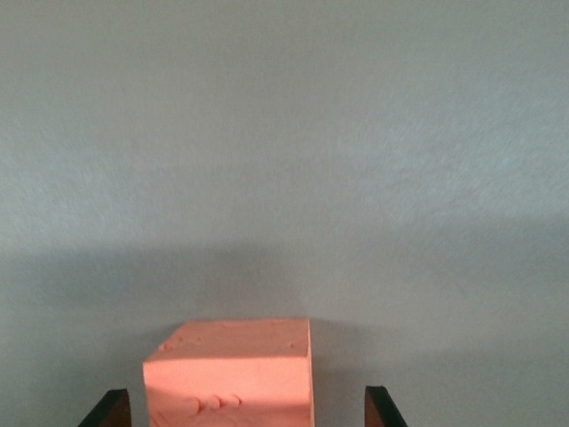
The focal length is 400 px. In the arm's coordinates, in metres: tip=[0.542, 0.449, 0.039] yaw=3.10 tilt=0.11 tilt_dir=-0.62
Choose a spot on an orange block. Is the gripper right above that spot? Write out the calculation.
Orange block: pixel (229, 390)
Going straight down, the gripper lands at: (248, 395)
Offset right in the image ≈ -0.002 m
Offset up in the image ≈ 0.012 m
Image right, in the arm's axes = (cos(yaw), sin(yaw)) = (cos(3.10), sin(3.10)) = (-0.999, 0.042)
Image up, in the arm's axes = (-sin(yaw), cos(yaw)) = (-0.042, -0.999)
Move = offset right × image right + offset up × image up = -0.002 × (-0.999, 0.042) + 0.012 × (-0.042, -0.999) = (0.001, -0.012) m
New position = tip + move = (0.542, 0.449) + (0.001, -0.012) = (0.543, 0.437) m
Distance to move = √(0.001² + (-0.012)²) = 0.012 m
Lined up (within 0.02 m)? 0.012 < 0.02, so yes
